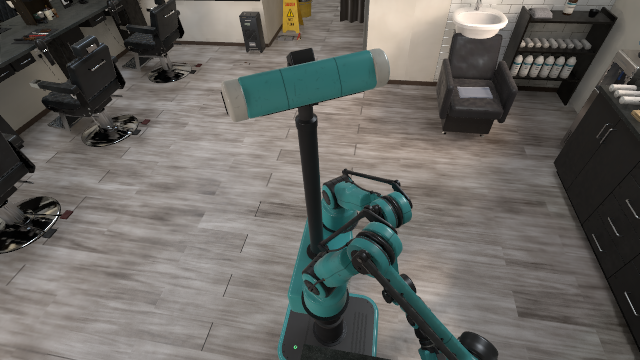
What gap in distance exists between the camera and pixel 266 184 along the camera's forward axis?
3.039 m

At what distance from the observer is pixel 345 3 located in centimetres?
550.1

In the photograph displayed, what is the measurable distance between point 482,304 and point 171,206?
2.611 metres

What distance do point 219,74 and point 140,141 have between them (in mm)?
1577

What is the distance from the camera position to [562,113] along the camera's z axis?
3602 millimetres

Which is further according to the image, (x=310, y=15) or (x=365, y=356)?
(x=310, y=15)

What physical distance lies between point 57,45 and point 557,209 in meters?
5.657

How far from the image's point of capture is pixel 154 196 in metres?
2.995

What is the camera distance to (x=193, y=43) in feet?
17.480

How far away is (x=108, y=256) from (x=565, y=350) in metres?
3.262

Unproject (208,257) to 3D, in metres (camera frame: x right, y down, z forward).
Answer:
(-0.872, 0.606, 2.517)

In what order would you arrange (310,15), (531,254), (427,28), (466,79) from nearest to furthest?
(531,254), (466,79), (427,28), (310,15)

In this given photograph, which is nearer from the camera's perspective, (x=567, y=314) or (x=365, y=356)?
(x=365, y=356)

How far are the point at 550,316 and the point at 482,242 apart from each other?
24.39 inches

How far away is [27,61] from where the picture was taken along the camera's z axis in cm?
338.0

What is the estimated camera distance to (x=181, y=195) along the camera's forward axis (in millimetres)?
2988

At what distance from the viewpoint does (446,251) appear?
2461mm

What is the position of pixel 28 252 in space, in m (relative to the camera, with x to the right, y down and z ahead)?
(-2.376, 0.591, 2.623)

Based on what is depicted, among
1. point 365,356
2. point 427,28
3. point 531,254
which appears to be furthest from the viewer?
point 427,28

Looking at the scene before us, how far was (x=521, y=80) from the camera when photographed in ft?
12.716

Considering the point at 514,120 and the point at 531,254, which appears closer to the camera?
the point at 531,254

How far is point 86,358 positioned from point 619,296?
11.160 ft

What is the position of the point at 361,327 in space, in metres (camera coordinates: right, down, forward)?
(0.241, 0.858, 1.872)
